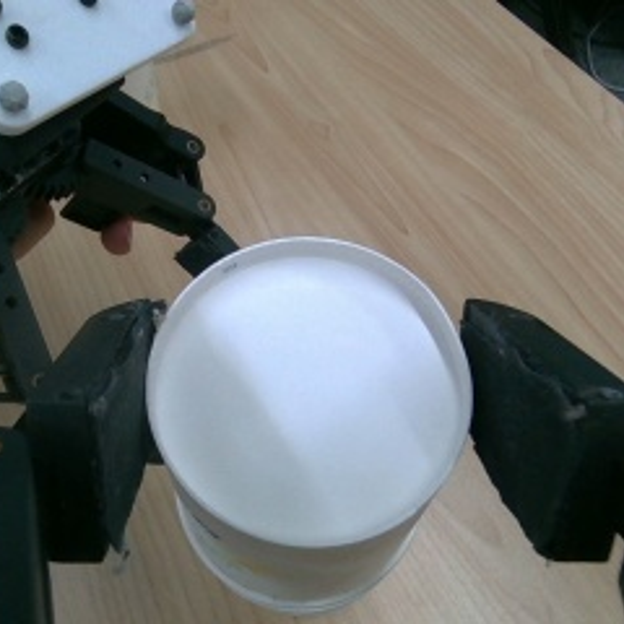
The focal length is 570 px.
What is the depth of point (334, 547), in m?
0.078
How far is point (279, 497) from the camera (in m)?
0.081
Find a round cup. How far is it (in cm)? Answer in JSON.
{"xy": [310, 396], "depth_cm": 8.9}
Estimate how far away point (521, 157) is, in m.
0.363
